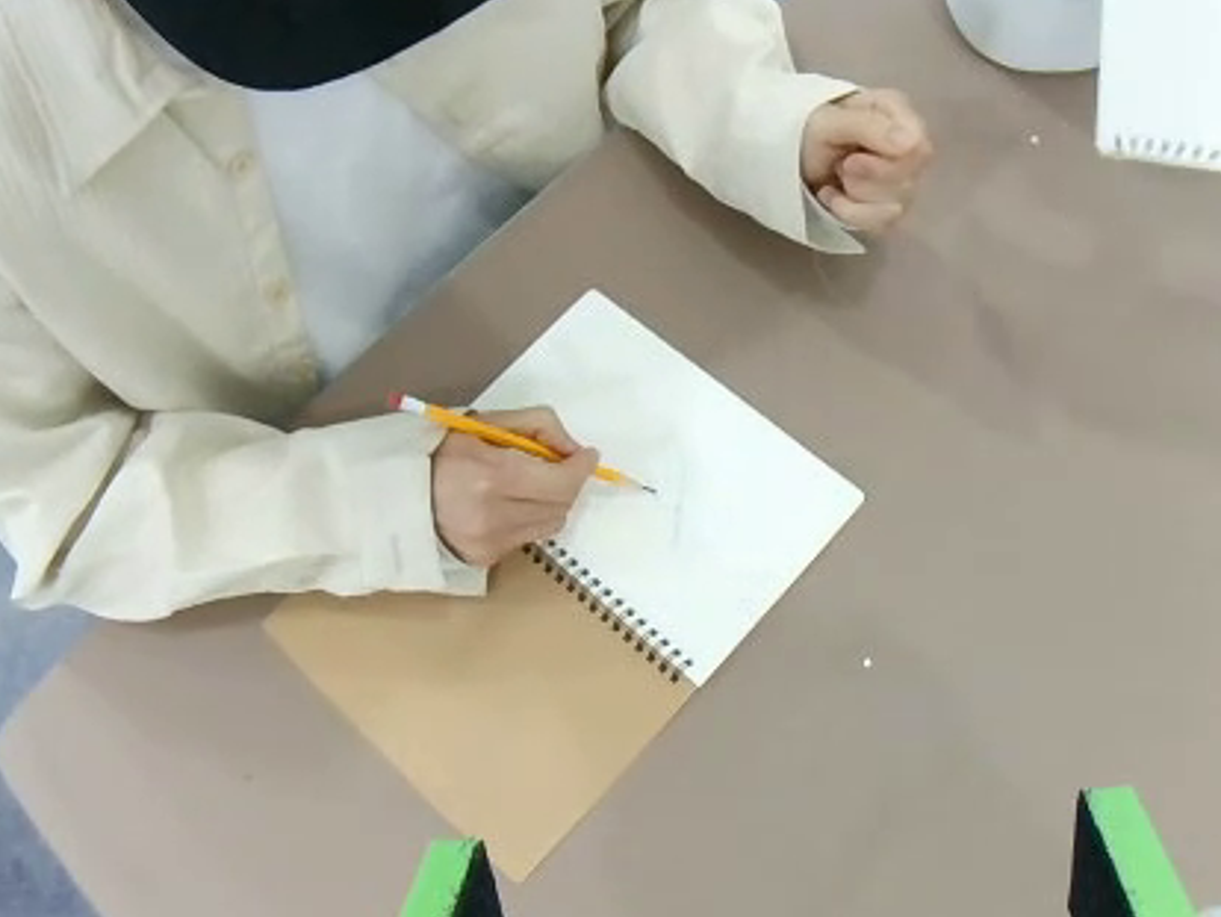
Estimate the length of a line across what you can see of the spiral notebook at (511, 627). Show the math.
Actual size ≈ 27.9 cm
Edge pixels: (387, 758), (734, 396)
Apparent size = sqrt((734 - 387)^2 + (758 - 396)^2) = 501 px
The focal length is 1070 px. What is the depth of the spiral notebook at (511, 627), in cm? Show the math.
Distance from the camera = focal length * actual size / apparent size = 1070 * 27.9 / 501 = 59.6 cm
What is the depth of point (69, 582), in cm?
53.3
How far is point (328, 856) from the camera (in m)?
0.532
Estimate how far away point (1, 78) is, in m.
0.389
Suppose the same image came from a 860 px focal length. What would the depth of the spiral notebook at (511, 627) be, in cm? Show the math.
Distance from the camera = focal length * actual size / apparent size = 860 * 27.9 / 501 = 47.9 cm
